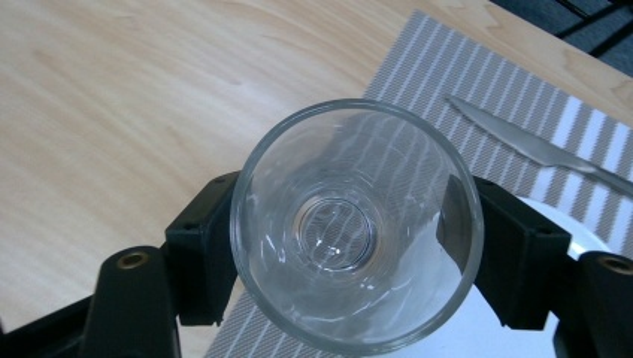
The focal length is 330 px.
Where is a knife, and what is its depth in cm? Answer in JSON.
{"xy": [529, 145], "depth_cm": 25.5}
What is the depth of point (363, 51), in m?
0.267
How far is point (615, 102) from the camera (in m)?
0.276
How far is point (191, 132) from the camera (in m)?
0.239
